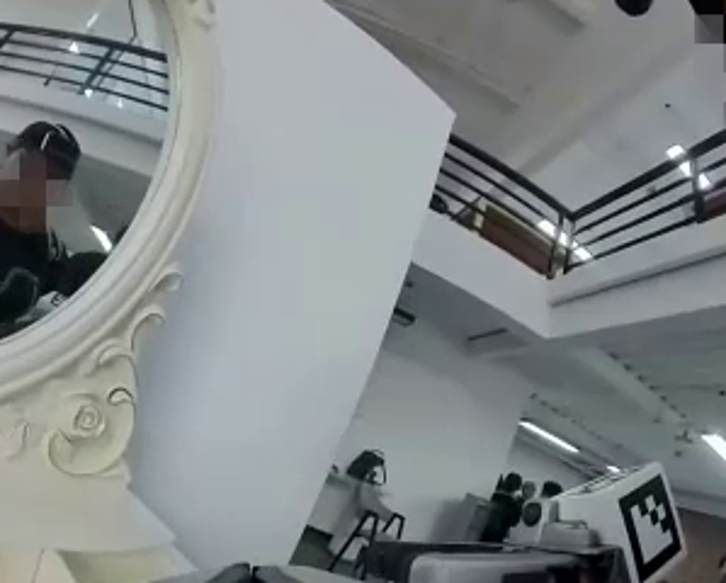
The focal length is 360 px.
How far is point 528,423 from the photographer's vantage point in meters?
4.554

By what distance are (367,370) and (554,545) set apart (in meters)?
0.640

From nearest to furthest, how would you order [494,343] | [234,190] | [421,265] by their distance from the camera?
[234,190] → [421,265] → [494,343]

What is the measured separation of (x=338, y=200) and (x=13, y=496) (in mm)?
854

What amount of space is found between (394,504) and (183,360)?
349.3 centimetres

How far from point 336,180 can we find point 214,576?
910mm

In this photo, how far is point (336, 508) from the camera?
2.987 metres

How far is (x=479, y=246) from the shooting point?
3069 millimetres

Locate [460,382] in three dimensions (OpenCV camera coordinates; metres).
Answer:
(1.090, 0.954, 4.073)

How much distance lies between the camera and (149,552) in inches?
11.52

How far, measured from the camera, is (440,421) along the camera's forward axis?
3867 millimetres

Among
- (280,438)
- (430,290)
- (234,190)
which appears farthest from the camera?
(430,290)

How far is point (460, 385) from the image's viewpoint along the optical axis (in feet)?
13.339

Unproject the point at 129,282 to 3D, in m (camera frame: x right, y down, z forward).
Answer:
(-0.271, -0.023, 0.382)

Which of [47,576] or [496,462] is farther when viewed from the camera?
[496,462]

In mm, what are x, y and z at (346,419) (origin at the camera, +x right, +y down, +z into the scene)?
(-28, 275, 778)

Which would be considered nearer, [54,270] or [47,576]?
[47,576]

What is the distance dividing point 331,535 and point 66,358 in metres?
3.322

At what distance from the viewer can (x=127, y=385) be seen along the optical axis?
0.390 m

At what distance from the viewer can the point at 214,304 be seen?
2.392 ft

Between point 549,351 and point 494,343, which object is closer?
point 549,351

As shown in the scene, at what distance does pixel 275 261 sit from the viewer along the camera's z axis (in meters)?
0.804

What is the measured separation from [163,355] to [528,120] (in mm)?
5184
